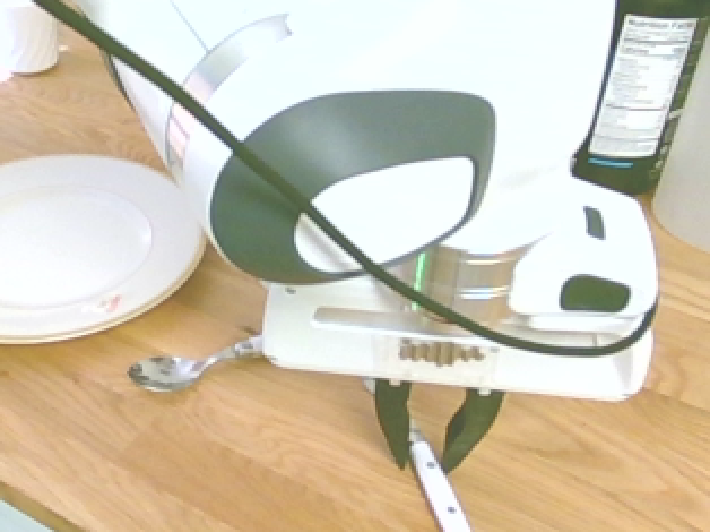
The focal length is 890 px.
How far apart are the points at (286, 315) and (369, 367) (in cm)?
5.6
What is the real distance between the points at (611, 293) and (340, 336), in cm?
13.5
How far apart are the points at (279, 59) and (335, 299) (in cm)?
17.0
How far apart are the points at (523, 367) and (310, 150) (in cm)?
22.2
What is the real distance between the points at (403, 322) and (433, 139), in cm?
16.9
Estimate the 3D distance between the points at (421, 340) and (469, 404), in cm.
6.3
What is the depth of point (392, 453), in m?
0.540
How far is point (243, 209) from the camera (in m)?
0.306
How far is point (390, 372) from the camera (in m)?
0.478
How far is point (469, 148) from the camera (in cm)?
30.7
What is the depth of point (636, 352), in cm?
42.6
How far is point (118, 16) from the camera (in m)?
0.369
